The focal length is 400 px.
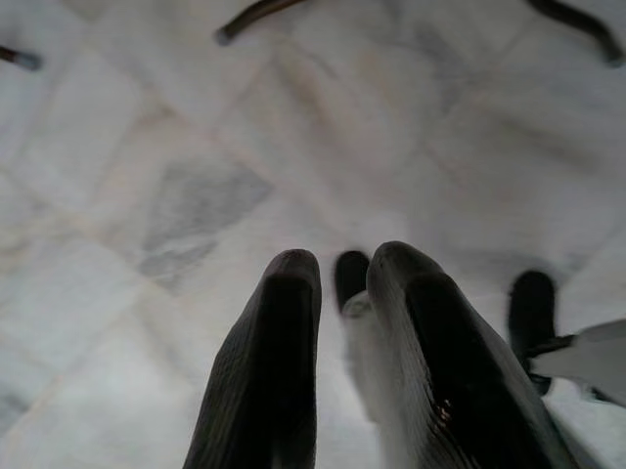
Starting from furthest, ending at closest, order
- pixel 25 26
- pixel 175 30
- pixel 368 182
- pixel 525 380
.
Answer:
pixel 25 26 → pixel 175 30 → pixel 368 182 → pixel 525 380

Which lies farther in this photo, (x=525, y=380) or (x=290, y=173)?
(x=290, y=173)

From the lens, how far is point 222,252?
0.661 m

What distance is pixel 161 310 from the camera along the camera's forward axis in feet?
2.194

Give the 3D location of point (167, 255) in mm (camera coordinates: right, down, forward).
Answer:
(-247, 36, 667)

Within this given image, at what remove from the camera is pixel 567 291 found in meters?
0.633

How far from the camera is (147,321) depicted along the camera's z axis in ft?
2.200

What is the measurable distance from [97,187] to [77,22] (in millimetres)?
394

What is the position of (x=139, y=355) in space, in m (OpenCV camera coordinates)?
(-0.297, 0.204, 0.672)

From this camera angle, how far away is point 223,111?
666 mm

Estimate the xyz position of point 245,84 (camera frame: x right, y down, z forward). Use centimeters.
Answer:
(-11.6, -25.0, 66.5)

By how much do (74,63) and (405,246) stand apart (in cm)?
93.5

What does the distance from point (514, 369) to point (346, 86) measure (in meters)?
0.642

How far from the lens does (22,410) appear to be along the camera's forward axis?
0.692 meters

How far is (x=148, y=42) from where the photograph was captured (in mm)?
757

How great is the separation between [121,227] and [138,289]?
0.360 ft

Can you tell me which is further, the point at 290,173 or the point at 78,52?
the point at 78,52

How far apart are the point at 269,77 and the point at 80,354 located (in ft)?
1.865

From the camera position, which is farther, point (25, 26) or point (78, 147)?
point (25, 26)

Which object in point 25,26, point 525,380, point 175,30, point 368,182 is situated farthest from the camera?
point 25,26

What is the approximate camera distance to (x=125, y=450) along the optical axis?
677mm

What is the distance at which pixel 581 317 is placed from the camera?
63.0 cm

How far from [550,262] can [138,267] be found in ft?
2.222
